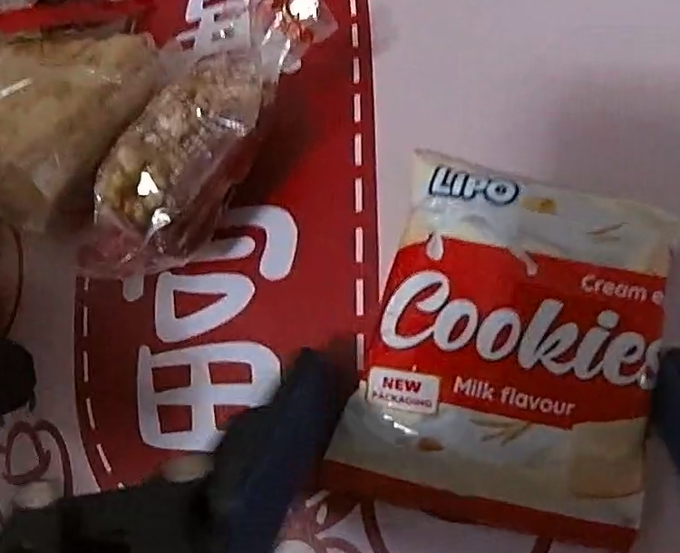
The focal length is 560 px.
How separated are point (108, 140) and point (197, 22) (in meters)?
0.07

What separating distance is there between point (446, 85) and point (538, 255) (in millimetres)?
62

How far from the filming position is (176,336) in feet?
0.47

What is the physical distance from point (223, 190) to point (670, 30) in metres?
0.14

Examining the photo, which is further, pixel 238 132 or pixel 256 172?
pixel 256 172

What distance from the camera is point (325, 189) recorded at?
0.14 m

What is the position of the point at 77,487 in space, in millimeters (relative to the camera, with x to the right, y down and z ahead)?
(-80, 61, 141)

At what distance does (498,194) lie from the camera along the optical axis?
11.3 cm

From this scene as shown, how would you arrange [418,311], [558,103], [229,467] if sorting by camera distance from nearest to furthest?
[229,467] → [418,311] → [558,103]

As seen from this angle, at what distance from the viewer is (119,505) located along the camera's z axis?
0.257 feet

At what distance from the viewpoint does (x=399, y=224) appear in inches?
5.36

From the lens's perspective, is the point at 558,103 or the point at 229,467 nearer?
the point at 229,467

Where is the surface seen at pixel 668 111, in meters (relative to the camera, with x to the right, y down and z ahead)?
(0.088, -0.044, 0.126)

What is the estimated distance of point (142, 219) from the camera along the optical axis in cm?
11.9

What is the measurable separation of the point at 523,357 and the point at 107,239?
0.312 ft

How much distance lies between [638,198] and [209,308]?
0.11m

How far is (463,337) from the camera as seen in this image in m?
0.11

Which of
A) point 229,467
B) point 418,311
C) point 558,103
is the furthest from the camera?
point 558,103

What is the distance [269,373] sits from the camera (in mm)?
135

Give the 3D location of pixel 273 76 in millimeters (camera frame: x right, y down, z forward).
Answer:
(-18, -48, 131)

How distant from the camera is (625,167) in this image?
12.5 cm

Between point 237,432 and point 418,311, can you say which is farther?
point 418,311
